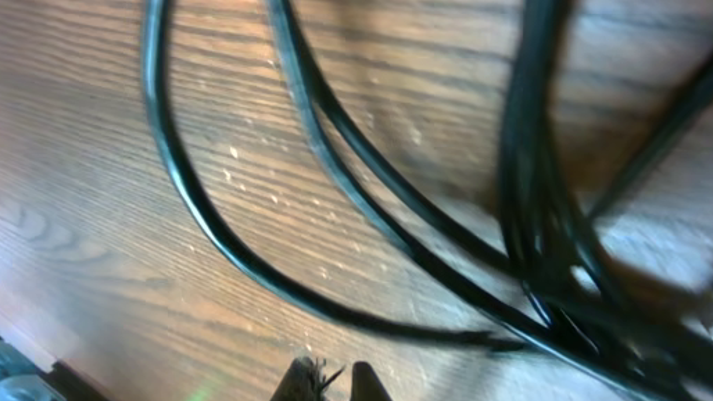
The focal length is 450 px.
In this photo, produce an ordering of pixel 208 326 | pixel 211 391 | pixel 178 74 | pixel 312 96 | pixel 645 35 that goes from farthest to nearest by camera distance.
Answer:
pixel 211 391, pixel 208 326, pixel 178 74, pixel 312 96, pixel 645 35

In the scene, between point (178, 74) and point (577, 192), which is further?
point (178, 74)

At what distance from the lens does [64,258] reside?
0.911 ft

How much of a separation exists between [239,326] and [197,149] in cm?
8.4

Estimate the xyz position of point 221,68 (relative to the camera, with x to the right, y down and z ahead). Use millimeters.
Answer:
(-40, -39, 133)

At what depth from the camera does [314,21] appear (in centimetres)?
11.0

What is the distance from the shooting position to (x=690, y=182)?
0.083 m

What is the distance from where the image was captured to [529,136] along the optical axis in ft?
0.309

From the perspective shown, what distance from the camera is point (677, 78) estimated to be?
78mm

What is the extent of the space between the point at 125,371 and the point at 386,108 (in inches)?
12.11

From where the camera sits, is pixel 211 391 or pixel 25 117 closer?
pixel 25 117

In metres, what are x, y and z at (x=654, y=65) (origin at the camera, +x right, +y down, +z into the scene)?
(0.051, -0.023, 0.079)

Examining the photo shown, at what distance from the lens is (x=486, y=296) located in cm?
11.3

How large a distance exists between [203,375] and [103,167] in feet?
0.403

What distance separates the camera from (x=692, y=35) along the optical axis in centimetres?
7.4

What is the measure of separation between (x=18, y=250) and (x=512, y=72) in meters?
0.373

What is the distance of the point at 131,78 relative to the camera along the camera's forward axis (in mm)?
158

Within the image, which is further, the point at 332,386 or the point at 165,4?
the point at 332,386

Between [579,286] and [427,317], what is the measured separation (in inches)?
1.77

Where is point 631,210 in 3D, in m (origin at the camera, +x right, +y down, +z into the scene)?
(0.054, 0.002, 0.090)

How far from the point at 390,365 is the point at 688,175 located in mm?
103

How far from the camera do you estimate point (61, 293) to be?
31.5 cm

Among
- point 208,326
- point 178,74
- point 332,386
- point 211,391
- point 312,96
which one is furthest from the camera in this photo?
point 211,391
